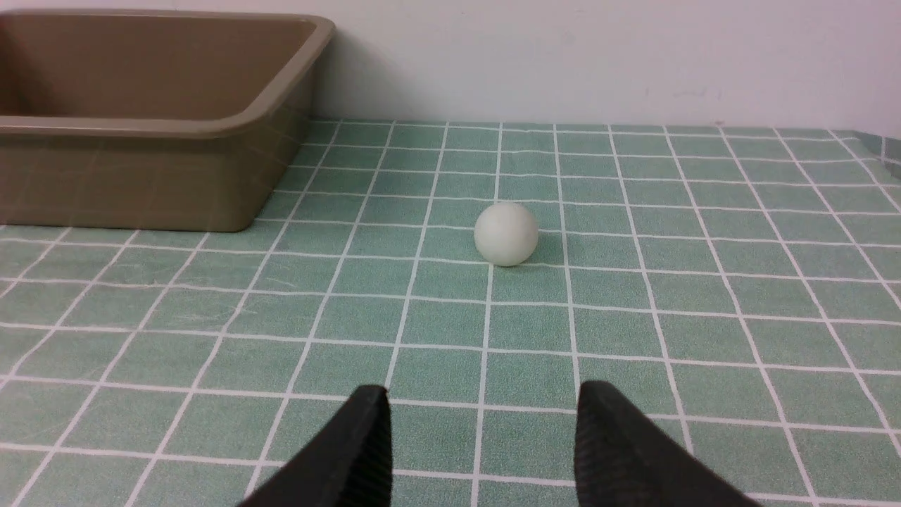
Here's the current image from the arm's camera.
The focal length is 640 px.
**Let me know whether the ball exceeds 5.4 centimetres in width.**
No

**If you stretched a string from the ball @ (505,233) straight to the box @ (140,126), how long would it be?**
21.9 centimetres

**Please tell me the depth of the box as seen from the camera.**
36.5 centimetres

